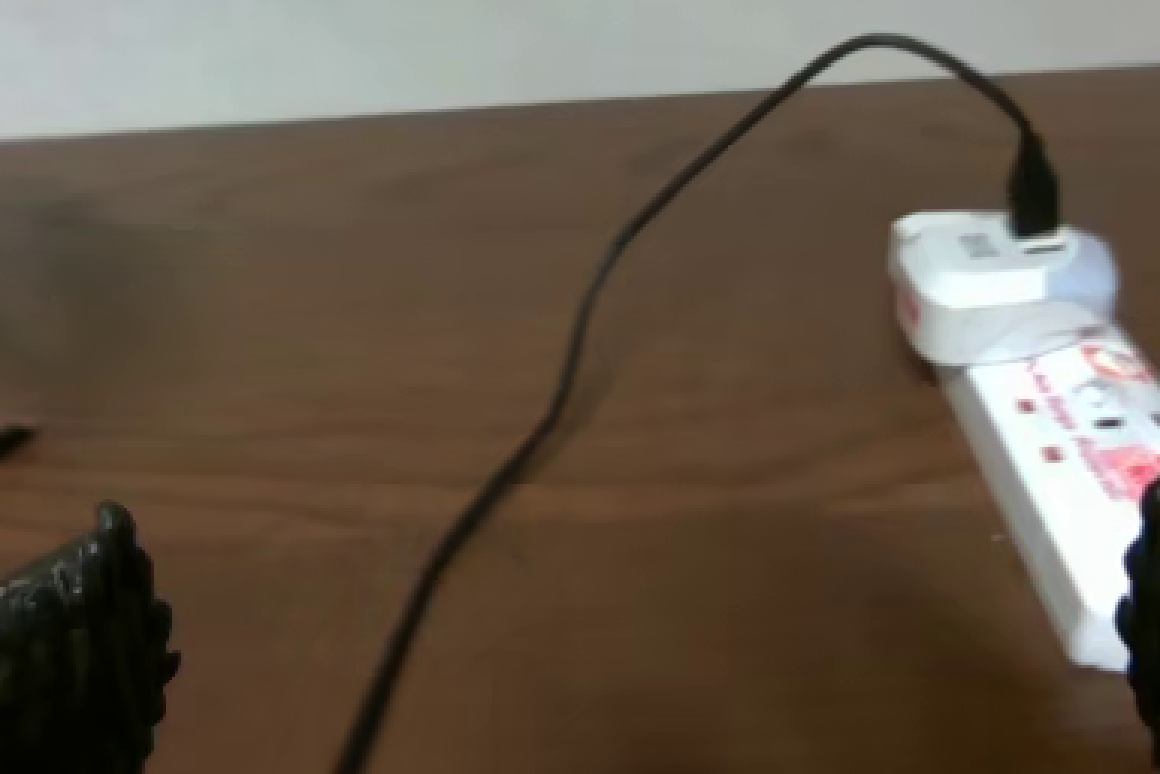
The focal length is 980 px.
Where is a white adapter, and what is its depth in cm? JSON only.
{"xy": [998, 294], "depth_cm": 32.2}
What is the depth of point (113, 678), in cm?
8.5
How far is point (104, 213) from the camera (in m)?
0.54
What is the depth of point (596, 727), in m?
0.26
